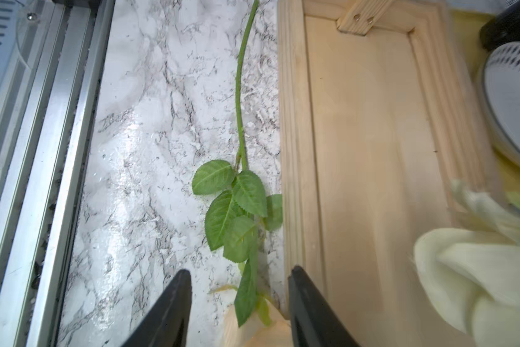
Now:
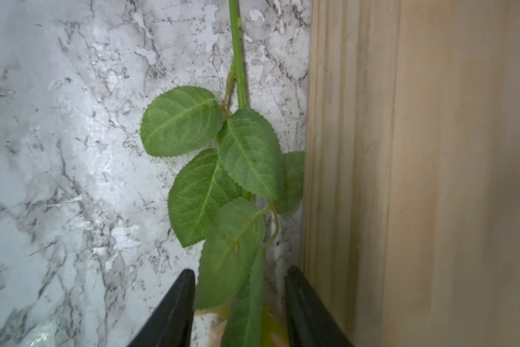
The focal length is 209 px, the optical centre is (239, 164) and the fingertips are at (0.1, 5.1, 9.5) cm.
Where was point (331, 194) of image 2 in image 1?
[294, 215]
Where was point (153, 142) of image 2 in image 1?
[199, 187]
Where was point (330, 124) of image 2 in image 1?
[290, 176]
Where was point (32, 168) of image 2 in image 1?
[134, 202]
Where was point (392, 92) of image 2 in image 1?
[313, 160]
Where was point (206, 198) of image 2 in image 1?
[225, 218]
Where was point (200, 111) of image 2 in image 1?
[223, 171]
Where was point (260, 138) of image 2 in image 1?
[254, 184]
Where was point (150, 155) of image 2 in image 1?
[195, 195]
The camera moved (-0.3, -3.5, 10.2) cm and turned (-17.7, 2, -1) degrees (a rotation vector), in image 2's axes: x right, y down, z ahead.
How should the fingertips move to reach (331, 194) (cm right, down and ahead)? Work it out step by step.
Match in image 1: (294, 215)
Lens distortion: small
Without the rotation = (294, 215) rotated by (17.7, -2, 1) degrees = (285, 150)
Parallax in x = 285 - 331 = -46 px
Pixels from centre = 285 - 239 = 46 px
Depth = (focal length * move right - pixels from centre * move ahead) / parallax = (209 * (-0.3) - 46 * 10.2) / (-46) = (-62.7 - 469.2) / (-46) = -531.9 / (-46) = 11.6 cm
Right of the camera = (x - centre x) * depth / focal length = (331 - 239) * 11.6 / 209 = 5.1 cm
Down from the camera = (y - centre y) * depth / focal length = (194 - 164) * 11.6 / 209 = 1.7 cm
Offset = (right, down, depth) - fingertips = (5.1, 1.7, 11.6) - (0.1, 5.1, 9.5) = (5.0, -3.4, 2.1) cm
Between the fingers? no
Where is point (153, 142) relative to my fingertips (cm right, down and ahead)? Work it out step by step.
Match in image 1: (199, 187)
Lens distortion: small
Without the rotation = (199, 187) rotated by (17.7, -2, 1) degrees = (191, 121)
Parallax in x = 191 - 153 = 38 px
Pixels from centre = 191 - 239 = -48 px
Depth = (focal length * move right - pixels from centre * move ahead) / parallax = (209 * (-0.3) - (-48) * 10.2) / 38 = (-62.7 - (-489.6)) / 38 = 426.9 / 38 = 11.2 cm
Right of the camera = (x - centre x) * depth / focal length = (153 - 239) * 11.2 / 209 = -4.6 cm
Down from the camera = (y - centre y) * depth / focal length = (142 - 164) * 11.2 / 209 = -1.2 cm
Offset = (right, down, depth) - fingertips = (-4.6, -1.2, 11.2) - (0.1, 5.1, 9.5) = (-4.7, -6.3, 1.7) cm
Between the fingers? no
